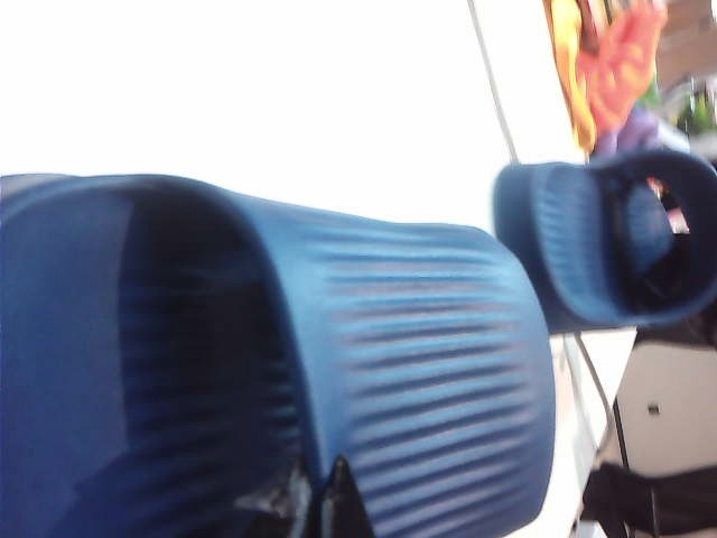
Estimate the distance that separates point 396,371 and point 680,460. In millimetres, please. 3597 mm
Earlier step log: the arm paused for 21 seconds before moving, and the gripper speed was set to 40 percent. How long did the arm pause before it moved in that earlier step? The arm paused for 21 seconds.
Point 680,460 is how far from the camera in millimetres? 2998 mm
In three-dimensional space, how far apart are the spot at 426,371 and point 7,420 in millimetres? 77 mm
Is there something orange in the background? Yes, near the top right.
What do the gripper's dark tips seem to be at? The rim of a blue ribbed container.
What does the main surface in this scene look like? It is a bright, plain white surface.
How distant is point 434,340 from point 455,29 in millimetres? 359 mm
